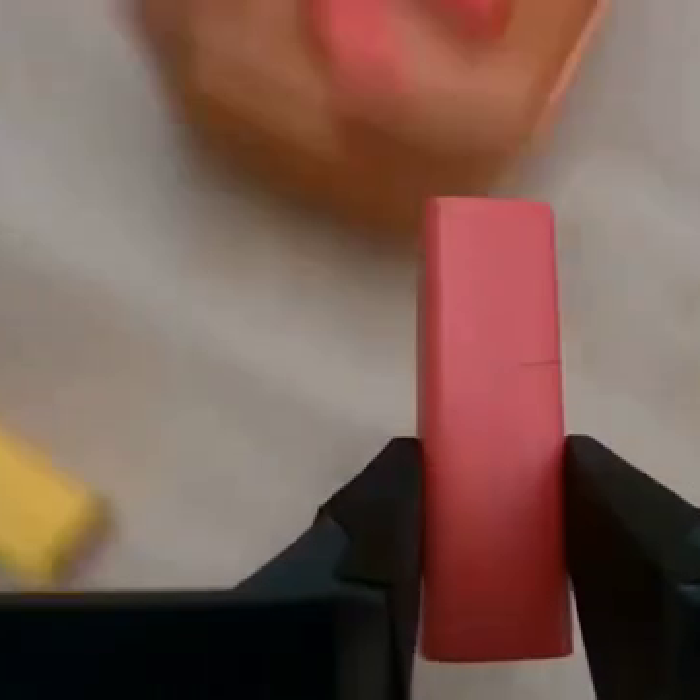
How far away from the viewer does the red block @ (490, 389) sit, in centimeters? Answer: 9.6 cm
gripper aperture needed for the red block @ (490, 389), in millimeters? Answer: 22 mm
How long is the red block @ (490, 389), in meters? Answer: 0.071 m
